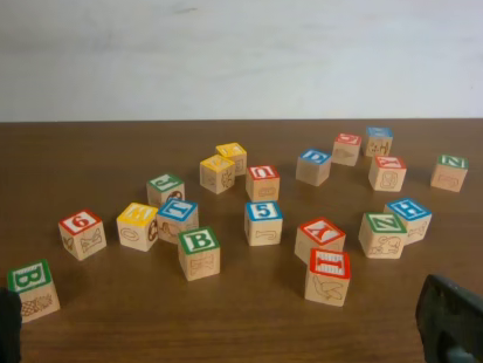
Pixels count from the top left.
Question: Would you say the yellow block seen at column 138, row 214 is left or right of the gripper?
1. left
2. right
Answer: 1

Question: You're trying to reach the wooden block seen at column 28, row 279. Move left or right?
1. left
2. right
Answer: 1

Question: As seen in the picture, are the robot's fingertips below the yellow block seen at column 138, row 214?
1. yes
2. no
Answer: 1

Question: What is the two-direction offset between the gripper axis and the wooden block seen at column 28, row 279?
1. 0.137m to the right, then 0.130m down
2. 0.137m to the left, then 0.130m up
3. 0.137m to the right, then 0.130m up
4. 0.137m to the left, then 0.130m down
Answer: 4

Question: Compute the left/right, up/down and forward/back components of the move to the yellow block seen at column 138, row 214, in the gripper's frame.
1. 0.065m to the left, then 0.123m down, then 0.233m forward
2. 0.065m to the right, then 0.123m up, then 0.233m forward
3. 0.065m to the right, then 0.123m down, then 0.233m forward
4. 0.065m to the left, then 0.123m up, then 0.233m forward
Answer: 1

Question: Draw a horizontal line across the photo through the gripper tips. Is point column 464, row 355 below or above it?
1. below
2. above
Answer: 1

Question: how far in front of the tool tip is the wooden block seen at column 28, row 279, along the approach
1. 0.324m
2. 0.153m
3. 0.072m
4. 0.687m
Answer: 2

